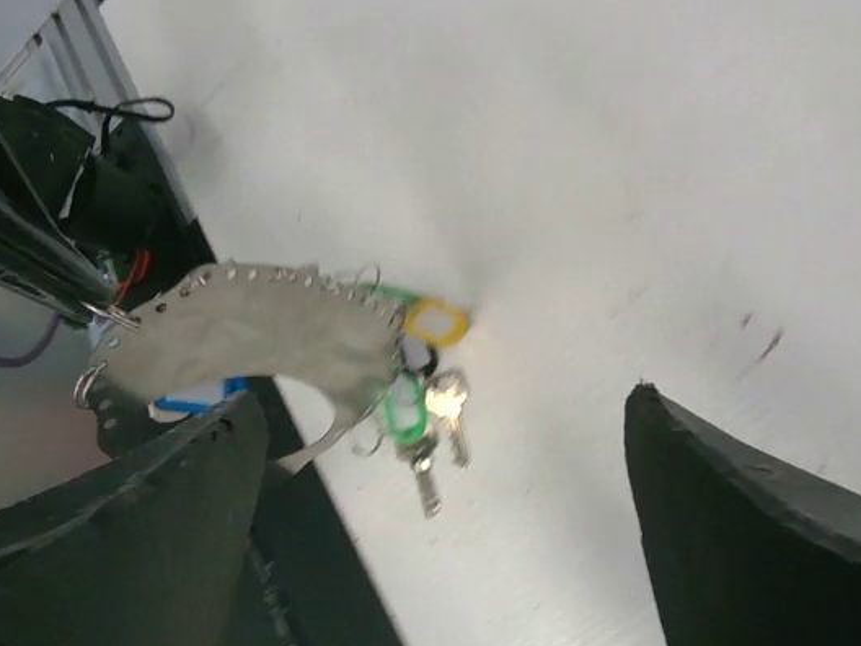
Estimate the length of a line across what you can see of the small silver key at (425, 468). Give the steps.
True size ≈ 3.4 cm
Opposite edges: (415, 444), (441, 502)
Apparent size = √((441 - 415)² + (502 - 444)²) = 64 px
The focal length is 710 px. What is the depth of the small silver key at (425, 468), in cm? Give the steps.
Depth = focal length × true size / apparent size = 710 × 3.4 / 64 = 37.7 cm
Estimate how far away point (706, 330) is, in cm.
33.1
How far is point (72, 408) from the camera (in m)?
0.525
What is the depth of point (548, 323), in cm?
36.8
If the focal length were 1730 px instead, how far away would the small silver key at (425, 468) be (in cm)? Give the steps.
Depth = focal length × true size / apparent size = 1730 × 3.4 / 64 = 91.9 cm
